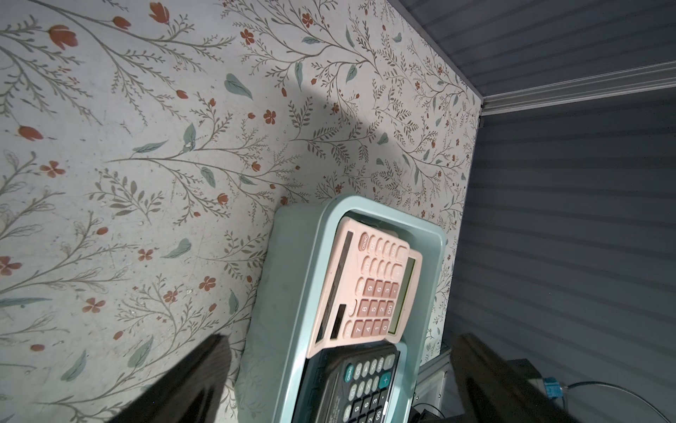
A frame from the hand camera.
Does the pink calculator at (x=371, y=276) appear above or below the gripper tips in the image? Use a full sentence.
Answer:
In the image, the pink calculator at (x=371, y=276) is above the gripper tips.
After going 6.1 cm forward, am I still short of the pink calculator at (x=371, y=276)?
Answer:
Yes
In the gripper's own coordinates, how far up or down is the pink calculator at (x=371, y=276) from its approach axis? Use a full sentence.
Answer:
The gripper's vertical error to the pink calculator at (x=371, y=276), expressed in its own frame, is 0.088 m down.
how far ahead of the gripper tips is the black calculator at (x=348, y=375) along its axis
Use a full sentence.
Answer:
Depth-wise, along the approach, the black calculator at (x=348, y=375) lies in front of the fingers by 0.086 m.
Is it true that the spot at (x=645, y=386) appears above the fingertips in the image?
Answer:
No.
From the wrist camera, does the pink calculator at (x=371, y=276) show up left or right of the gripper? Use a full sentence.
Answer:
Aligning the TCP with the pink calculator at (x=371, y=276) requires a shift to the right.
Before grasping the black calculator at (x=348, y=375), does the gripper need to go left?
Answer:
No
